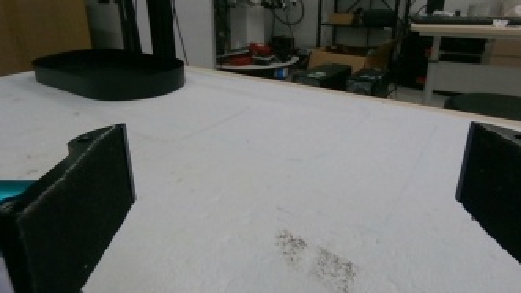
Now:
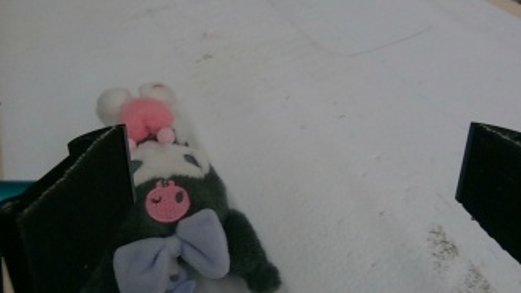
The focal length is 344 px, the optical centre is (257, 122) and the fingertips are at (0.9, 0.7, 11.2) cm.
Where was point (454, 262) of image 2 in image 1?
[304, 252]
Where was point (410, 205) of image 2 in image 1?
[255, 224]
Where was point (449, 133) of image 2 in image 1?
[277, 165]
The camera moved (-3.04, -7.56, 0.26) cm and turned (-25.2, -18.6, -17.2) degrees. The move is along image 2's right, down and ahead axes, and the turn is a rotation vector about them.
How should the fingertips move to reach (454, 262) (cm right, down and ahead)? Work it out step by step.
Same point in image 1: (304, 252)
Lens distortion: small
Without the rotation = (304, 252) rotated by (25.2, 18.6, 17.2) degrees = (399, 125)
Disparity in y = 125 - 262 = -137 px
Pixels from centre = 125 - 122 = 3 px
Depth = (focal length * move down - pixels from centre * move ahead) / disparity = (344 * (-7.56) - 3 * 0.26) / (-137) = (-2600.64 - 0.78) / (-137) = -2601.42 / (-137) = 19.0 cm
Right of the camera = (x - centre x) * depth / focal length = (454 - 257) * 19.0 / 344 = 10.9 cm
Down from the camera = (y - centre y) * depth / focal length = (262 - 122) * 19.0 / 344 = 7.7 cm
From the fingertips = (right, down, depth) - fingertips = (10.9, 7.7, 19.0) - (0.9, 0.7, 11.2) = (10.0, 7.0, 7.8) cm
Between the fingers? no
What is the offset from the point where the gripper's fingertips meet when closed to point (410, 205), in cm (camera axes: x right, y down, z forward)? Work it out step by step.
Same point in image 1: (255, 224)
Lens distortion: small
Without the rotation = (255, 224) rotated by (25.2, 18.6, 17.2) degrees = (361, 84)
Disparity in y = 84 - 205 = -121 px
Pixels from centre = 84 - 122 = -38 px
Depth = (focal length * move down - pixels from centre * move ahead) / disparity = (344 * (-7.56) - (-38) * 0.26) / (-121) = (-2600.64 - (-9.88)) / (-121) = -2590.76 / (-121) = 21.4 cm
Right of the camera = (x - centre x) * depth / focal length = (410 - 257) * 21.4 / 344 = 9.5 cm
Down from the camera = (y - centre y) * depth / focal length = (205 - 122) * 21.4 / 344 = 5.2 cm
From the fingertips = (right, down, depth) - fingertips = (9.5, 5.2, 21.4) - (0.9, 0.7, 11.2) = (8.6, 4.5, 10.2) cm
Between the fingers? no
